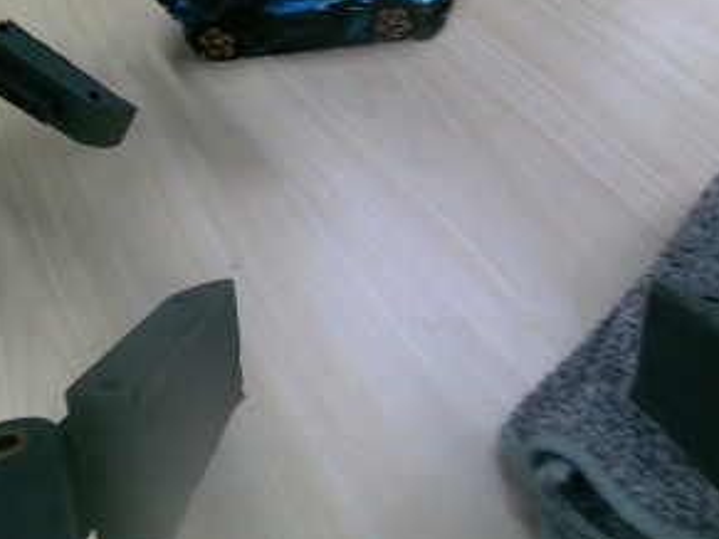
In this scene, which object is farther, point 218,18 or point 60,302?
point 218,18

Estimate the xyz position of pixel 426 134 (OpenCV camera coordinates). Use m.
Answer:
(0.030, -0.061, 0.242)

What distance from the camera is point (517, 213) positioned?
212 mm

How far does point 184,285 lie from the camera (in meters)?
0.216

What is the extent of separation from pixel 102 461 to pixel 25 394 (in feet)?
0.536

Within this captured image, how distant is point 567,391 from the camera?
157 mm

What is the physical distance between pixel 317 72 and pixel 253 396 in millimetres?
168

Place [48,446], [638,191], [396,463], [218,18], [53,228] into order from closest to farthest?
[48,446] < [396,463] < [638,191] < [53,228] < [218,18]

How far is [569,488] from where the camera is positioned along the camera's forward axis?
0.135 metres

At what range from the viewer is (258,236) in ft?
0.737

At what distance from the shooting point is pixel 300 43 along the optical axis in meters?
0.280

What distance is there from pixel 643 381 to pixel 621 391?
6.1 cm

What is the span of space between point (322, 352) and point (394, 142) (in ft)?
0.341

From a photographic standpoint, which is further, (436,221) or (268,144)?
(268,144)

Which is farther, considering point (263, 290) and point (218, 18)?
point (218, 18)

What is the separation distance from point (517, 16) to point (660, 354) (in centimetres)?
24.3

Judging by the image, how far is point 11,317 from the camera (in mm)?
221

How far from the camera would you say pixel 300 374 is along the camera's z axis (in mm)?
189

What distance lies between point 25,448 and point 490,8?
29.2 centimetres

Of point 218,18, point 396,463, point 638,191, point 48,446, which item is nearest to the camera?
point 48,446

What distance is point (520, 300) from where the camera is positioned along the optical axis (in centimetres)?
19.2

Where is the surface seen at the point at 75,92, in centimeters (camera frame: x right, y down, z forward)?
(-8.2, -5.1, 16.0)

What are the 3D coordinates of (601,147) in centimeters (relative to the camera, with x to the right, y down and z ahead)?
(10.4, -5.2, 22.4)
